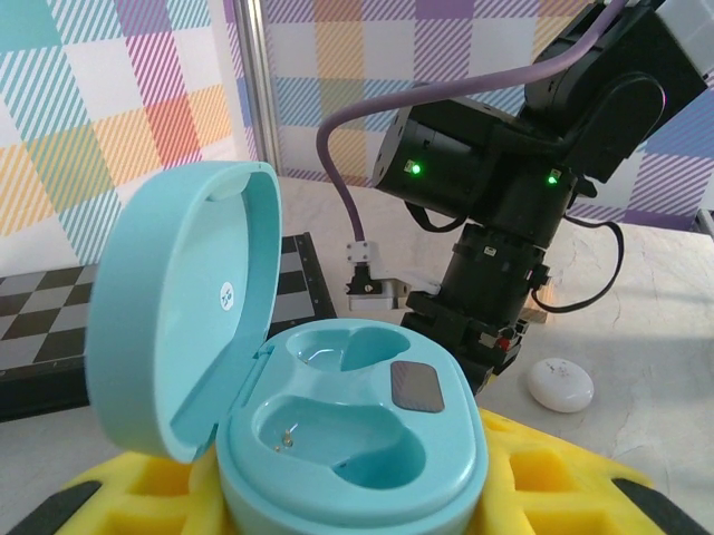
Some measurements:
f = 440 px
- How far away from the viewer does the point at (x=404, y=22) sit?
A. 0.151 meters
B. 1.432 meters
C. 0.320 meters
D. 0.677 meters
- D
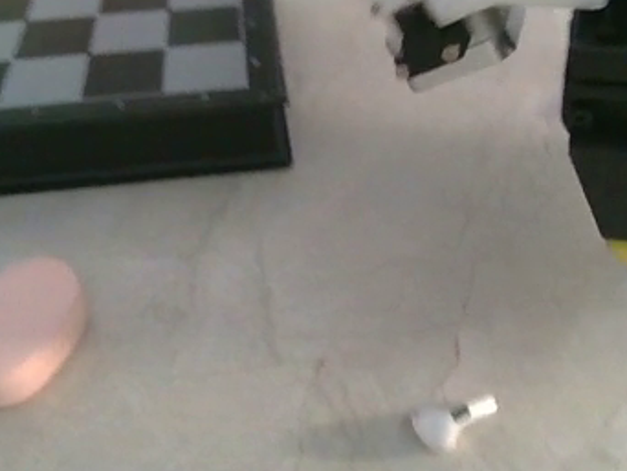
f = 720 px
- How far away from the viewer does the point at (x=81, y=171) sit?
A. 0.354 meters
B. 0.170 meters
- A
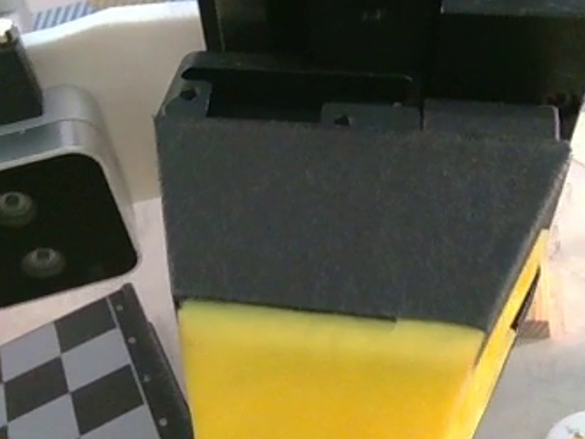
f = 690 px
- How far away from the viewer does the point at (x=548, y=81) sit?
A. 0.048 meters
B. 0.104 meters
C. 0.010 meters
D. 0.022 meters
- B
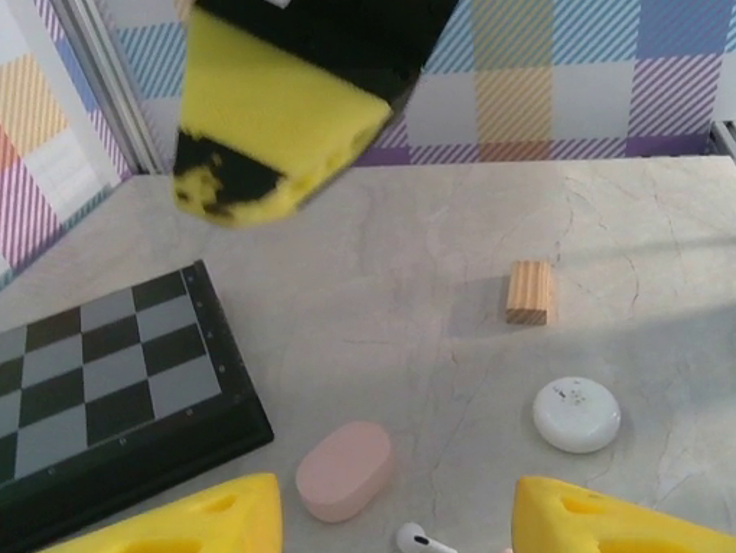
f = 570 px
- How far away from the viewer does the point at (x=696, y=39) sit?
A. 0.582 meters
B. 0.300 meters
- A
